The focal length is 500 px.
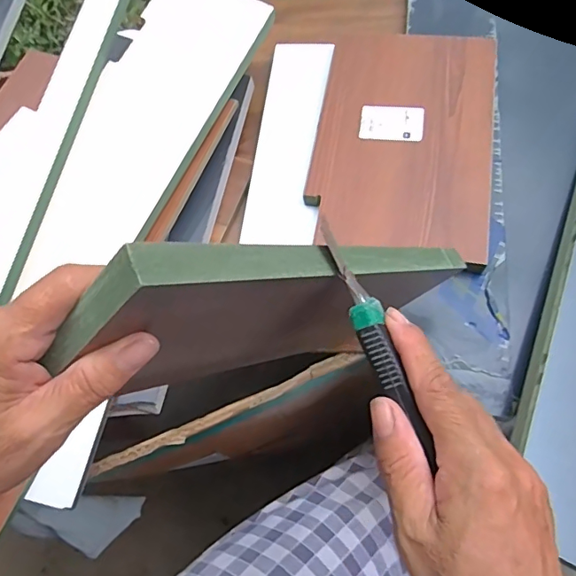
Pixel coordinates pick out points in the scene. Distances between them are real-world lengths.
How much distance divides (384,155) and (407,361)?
306mm

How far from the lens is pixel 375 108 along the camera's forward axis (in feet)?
1.643

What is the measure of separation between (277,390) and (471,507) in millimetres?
257

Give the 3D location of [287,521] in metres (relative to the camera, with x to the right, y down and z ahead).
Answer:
(0.000, 0.219, 0.468)

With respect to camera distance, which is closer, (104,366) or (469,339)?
(104,366)

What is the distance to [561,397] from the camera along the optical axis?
0.421 metres

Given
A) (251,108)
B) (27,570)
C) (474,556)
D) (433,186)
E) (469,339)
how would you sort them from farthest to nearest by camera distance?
1. (27,570)
2. (251,108)
3. (433,186)
4. (469,339)
5. (474,556)

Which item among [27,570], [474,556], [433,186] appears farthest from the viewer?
[27,570]

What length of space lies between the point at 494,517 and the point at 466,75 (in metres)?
0.447

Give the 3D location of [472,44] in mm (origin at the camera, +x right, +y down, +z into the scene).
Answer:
(193, -255, 523)

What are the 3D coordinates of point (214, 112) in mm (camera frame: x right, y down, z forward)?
(-72, -171, 484)

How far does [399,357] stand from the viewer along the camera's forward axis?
8.83 inches

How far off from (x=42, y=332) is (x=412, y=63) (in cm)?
47.4

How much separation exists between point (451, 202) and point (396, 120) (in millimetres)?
108

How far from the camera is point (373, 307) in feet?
0.760

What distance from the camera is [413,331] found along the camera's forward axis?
227mm

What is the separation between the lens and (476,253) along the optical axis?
1.390 ft

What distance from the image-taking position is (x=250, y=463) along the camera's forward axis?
102.8 centimetres

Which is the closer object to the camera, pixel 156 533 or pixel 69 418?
pixel 69 418

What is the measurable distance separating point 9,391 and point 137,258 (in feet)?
0.250

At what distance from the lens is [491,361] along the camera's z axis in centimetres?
40.2

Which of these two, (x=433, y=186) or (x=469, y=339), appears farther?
(x=433, y=186)

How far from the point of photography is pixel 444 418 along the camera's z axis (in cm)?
20.6
